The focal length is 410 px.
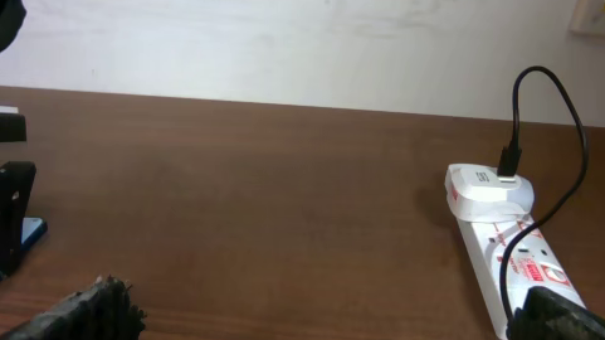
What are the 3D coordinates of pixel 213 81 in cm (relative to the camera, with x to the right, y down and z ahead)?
(-13.3, -13.4, 61.6)

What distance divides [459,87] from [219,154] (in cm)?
36.1

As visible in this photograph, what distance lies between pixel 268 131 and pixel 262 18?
160 millimetres

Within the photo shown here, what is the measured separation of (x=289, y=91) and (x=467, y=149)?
0.268 meters

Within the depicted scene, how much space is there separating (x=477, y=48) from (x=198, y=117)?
1.330ft

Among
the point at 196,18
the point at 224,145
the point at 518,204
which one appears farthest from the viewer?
the point at 196,18

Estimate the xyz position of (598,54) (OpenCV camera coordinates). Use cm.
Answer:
(42.2, -16.4, 54.6)

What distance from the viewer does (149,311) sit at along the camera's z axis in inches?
11.71

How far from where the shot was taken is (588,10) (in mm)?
509

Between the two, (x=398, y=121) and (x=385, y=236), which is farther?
(x=398, y=121)

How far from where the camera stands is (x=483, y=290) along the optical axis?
312 mm

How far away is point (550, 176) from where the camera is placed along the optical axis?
0.472 metres

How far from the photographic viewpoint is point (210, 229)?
1.229ft

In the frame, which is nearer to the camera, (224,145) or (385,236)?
(385,236)

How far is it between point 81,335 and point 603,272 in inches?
15.83

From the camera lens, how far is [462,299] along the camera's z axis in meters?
0.312

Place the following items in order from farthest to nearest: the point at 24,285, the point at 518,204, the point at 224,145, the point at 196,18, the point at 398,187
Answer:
1. the point at 196,18
2. the point at 224,145
3. the point at 398,187
4. the point at 518,204
5. the point at 24,285

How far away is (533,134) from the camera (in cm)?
57.4

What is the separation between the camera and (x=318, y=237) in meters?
0.369

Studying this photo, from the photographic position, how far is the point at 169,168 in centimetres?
46.0

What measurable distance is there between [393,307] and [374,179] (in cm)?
17.8

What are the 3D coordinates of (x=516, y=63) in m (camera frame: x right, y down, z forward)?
(0.309, -0.153, 0.563)
